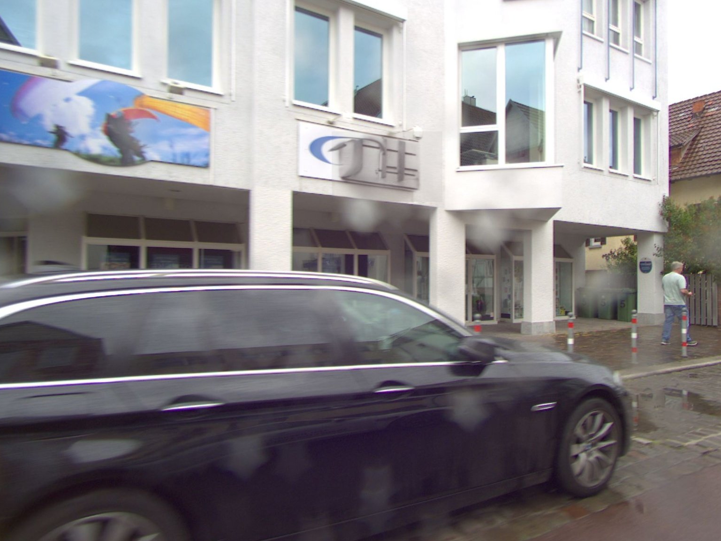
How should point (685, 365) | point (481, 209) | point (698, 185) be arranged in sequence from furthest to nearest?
point (698, 185) → point (481, 209) → point (685, 365)

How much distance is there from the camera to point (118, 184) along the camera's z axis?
8702 mm

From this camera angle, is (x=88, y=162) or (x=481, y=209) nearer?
(x=88, y=162)

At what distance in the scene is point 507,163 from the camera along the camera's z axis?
9.79m

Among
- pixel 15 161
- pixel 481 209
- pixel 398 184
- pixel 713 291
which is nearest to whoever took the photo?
pixel 15 161

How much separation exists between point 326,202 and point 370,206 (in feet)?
3.86

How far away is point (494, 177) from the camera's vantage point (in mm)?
9841

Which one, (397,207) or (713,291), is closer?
(397,207)

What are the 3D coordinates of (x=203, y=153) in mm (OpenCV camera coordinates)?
(-2636, -1902, 7878)

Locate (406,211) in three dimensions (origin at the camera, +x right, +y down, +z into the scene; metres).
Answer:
(1.19, -1.45, 11.82)

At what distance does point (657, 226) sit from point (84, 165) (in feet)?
51.4

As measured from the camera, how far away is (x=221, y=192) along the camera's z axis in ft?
30.9

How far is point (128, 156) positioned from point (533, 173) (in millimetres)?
7620

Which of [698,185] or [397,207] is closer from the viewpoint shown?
[397,207]

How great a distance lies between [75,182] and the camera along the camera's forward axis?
881 cm

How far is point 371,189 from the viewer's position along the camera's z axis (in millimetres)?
9242

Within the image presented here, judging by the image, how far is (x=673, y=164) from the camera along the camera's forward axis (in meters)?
21.6

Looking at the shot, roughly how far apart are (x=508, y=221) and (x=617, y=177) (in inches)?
190

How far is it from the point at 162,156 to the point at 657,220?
1457 cm

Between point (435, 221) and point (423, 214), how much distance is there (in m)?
2.22

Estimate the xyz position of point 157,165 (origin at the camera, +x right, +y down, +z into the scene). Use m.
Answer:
(-3.26, -1.62, 7.53)

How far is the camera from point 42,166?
7.35 metres

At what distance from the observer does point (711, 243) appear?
13.2 metres
